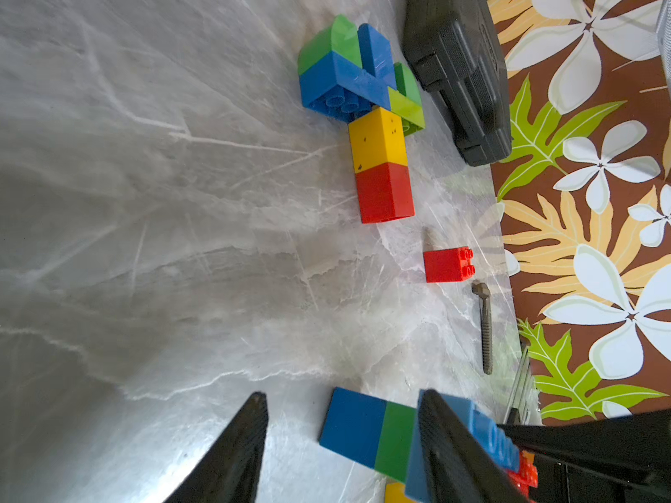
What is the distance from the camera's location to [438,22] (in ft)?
0.94

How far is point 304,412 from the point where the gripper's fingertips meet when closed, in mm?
83

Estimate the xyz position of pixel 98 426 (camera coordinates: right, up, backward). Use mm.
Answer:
(-82, -57, -101)

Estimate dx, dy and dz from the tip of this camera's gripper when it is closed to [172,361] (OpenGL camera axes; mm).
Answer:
(-70, 7, -24)

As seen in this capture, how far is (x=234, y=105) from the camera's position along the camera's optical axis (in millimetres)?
153

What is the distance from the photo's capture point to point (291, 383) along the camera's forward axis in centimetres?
16.1

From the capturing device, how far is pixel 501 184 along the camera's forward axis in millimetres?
628

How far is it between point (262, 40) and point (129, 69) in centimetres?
8.3

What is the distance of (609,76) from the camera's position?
0.48 metres

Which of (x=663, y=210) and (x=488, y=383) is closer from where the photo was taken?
(x=488, y=383)

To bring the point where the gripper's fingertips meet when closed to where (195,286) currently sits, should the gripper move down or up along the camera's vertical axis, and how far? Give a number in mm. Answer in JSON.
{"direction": "up", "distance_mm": 35}

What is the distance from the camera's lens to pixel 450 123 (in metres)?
0.41

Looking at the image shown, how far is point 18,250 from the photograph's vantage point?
91 millimetres

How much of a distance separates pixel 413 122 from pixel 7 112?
0.24 metres

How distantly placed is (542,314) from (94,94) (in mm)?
778

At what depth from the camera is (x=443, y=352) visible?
316 mm

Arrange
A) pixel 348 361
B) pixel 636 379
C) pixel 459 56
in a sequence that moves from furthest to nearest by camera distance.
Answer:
pixel 636 379, pixel 459 56, pixel 348 361

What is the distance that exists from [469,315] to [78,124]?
42.3cm

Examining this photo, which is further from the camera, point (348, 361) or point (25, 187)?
point (348, 361)

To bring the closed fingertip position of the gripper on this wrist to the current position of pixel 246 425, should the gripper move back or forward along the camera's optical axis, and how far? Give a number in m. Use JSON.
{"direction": "back", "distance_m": 0.018}

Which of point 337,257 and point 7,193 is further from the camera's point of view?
point 337,257

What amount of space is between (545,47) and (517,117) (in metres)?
0.12

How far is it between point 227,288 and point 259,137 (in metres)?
0.08

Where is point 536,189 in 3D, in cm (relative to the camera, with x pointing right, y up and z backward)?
(42.8, 12.3, -58.6)

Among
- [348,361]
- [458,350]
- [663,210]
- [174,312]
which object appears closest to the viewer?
[174,312]

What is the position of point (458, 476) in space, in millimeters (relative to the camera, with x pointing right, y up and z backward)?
(30, -51, -68)

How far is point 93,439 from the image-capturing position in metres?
0.10
